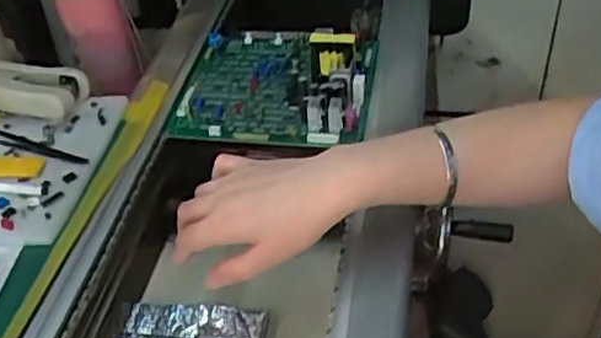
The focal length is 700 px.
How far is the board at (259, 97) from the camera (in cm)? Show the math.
Endpoints: (185, 83), (370, 96)
True size ≈ 17.5 cm
Apparent size = √((370 - 185)² + (96 - 83)²) = 185 px
Distance = focal length · true size / apparent size = 700 · 17.5 / 185 = 66.2 cm
